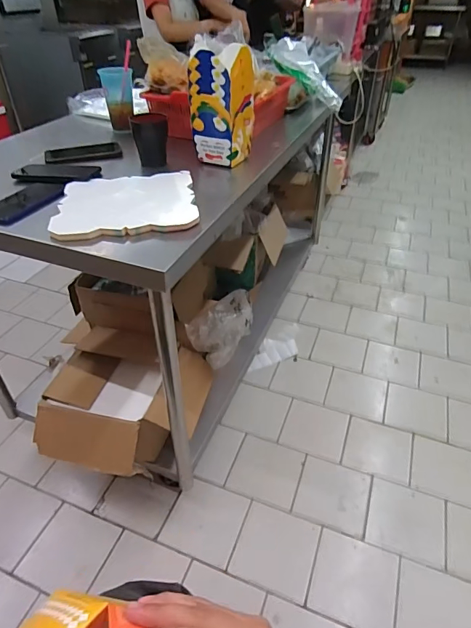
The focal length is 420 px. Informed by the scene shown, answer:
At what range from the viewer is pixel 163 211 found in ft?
2.456

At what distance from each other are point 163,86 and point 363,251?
1.587 metres

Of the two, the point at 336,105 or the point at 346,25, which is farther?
the point at 346,25

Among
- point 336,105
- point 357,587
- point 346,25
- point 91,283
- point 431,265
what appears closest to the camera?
point 357,587

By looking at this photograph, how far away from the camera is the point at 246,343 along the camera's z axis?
1505mm

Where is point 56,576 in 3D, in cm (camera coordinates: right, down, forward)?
(-45.9, 67.1, 106.8)

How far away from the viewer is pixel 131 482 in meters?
1.268

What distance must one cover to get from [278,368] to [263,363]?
6.1cm

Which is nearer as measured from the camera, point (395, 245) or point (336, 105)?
point (336, 105)

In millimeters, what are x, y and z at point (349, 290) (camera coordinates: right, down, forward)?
(558, -116, 2044)

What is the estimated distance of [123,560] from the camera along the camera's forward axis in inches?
43.49

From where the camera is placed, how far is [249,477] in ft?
4.173

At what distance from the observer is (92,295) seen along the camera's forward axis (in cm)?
130.0

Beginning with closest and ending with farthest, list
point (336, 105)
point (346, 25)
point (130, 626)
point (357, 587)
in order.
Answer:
point (130, 626)
point (357, 587)
point (336, 105)
point (346, 25)

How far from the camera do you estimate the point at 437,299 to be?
6.574 ft

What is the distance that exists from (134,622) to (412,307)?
6.302 feet

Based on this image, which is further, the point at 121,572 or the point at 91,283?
the point at 91,283

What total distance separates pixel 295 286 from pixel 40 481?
135.1 centimetres

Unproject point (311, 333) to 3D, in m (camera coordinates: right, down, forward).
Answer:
(0.325, 0.086, 1.785)

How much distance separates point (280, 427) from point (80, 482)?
65.9 cm

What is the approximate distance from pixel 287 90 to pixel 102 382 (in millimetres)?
1020

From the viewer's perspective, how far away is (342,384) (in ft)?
5.126

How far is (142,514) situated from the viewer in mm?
1196
